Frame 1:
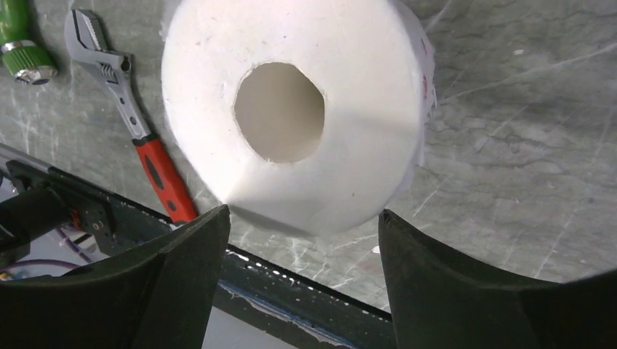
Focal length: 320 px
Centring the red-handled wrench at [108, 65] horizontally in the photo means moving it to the right.
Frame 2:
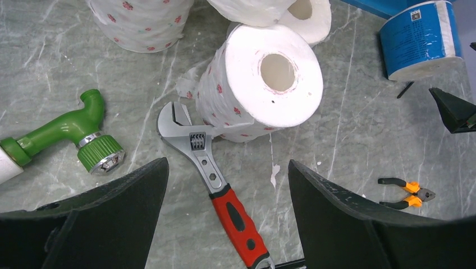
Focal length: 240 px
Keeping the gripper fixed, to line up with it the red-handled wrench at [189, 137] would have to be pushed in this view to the right.
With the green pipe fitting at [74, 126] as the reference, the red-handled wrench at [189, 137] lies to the right in the picture.
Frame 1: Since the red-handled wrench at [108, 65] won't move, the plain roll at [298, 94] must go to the left in the image to meet it.
